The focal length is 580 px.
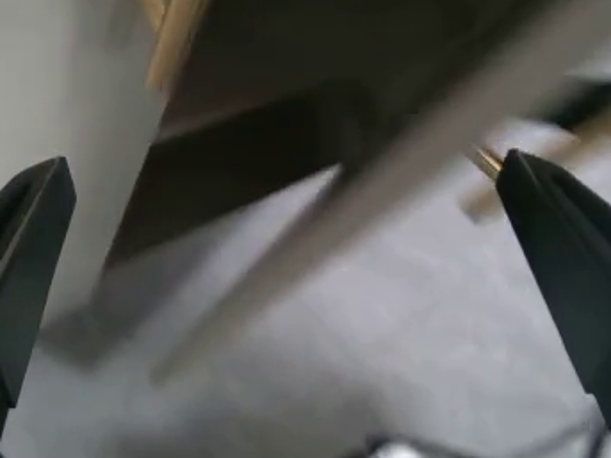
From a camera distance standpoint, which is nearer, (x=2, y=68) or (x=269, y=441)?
(x=2, y=68)

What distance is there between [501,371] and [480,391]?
0.200 ft

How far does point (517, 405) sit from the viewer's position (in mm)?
997

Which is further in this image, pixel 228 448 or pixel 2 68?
pixel 228 448

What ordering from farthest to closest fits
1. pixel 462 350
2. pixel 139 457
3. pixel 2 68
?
pixel 462 350 → pixel 139 457 → pixel 2 68

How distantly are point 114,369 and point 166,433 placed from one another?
10.2 centimetres

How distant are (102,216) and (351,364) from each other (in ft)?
1.672

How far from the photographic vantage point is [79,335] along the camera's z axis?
699mm

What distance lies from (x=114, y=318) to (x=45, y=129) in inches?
19.30

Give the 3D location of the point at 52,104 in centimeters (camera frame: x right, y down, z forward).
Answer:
(-11.8, -5.8, 25.8)

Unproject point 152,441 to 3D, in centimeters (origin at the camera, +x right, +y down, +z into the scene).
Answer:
(-18.8, 25.8, 70.3)

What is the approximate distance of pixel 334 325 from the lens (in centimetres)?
87.7

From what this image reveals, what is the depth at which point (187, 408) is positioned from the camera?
73.6 cm

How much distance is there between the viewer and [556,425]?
102.5 cm

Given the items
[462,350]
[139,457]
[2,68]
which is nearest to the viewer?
[2,68]

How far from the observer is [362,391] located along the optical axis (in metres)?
0.866

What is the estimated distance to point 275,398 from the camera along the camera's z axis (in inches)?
31.35

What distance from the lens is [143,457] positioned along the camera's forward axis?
2.273 ft

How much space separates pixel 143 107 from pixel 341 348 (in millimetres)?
613

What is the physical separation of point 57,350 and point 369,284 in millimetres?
473

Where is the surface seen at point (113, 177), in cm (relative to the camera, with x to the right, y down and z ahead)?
(-13.8, -3.7, 40.4)

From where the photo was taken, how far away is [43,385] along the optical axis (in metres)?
0.661

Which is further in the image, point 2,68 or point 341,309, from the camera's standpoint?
point 341,309
